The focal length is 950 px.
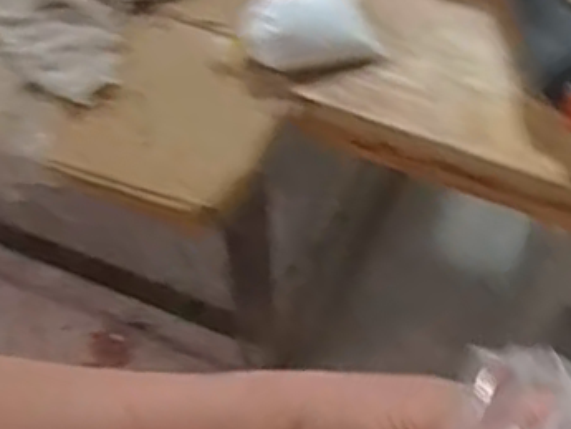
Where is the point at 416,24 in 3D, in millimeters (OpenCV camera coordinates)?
(99, -143, 716)

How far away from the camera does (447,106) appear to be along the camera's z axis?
691 millimetres

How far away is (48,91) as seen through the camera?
2.215 ft

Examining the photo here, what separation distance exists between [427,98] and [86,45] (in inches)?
9.87

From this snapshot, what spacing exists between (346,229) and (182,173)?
2.992 ft

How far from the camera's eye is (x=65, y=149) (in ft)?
2.156

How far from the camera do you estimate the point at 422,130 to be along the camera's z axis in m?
0.686

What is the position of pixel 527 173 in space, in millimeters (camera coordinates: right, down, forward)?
(169, -29, 657)

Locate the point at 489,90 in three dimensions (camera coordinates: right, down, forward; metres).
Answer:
(0.150, -0.091, 0.697)

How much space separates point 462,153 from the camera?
0.665 m

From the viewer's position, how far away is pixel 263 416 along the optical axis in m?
0.385

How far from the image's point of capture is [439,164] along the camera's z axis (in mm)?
679

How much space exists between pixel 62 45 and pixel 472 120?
0.301m

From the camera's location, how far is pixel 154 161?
0.658 metres

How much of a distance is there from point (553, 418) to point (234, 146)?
1.279 ft

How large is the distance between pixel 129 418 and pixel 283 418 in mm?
63

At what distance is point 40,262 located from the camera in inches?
58.94
